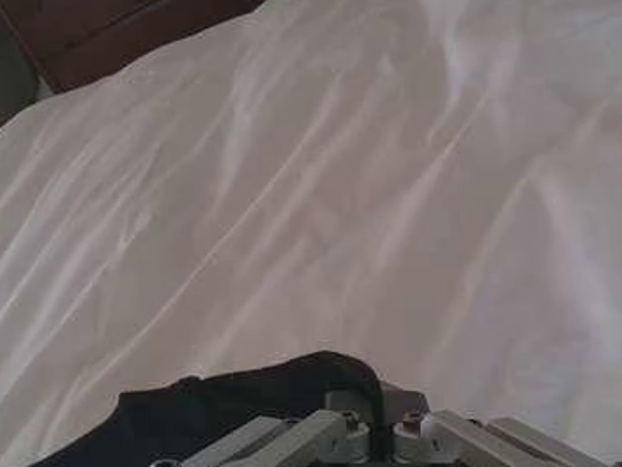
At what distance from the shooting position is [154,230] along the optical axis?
0.694 metres

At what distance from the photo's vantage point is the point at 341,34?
91.9 centimetres

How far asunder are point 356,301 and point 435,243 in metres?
0.070

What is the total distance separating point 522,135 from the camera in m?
0.534

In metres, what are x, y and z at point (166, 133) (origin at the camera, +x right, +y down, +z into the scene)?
(-0.185, -0.129, 0.904)

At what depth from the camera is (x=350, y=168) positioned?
0.625 meters

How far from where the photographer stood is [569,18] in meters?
0.635

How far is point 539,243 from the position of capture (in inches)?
17.31

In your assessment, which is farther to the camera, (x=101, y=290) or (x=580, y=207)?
(x=101, y=290)

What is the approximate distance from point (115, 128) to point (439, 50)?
49.6 centimetres

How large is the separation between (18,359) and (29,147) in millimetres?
638

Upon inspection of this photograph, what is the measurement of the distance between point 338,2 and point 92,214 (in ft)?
1.653

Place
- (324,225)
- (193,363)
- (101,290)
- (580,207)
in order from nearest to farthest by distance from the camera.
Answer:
(580,207), (193,363), (324,225), (101,290)

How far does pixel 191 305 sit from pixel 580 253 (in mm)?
303

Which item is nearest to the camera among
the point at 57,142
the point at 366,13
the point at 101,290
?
the point at 101,290

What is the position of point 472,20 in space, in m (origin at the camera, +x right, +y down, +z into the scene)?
(0.176, -0.231, 0.746)

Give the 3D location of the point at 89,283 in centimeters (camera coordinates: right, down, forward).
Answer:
(-20.8, 4.8, 65.9)

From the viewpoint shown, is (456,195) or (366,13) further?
(366,13)

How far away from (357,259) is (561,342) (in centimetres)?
17.2

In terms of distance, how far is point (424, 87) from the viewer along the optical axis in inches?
27.10

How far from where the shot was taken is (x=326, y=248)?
1.772 feet

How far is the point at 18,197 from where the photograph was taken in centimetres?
98.5
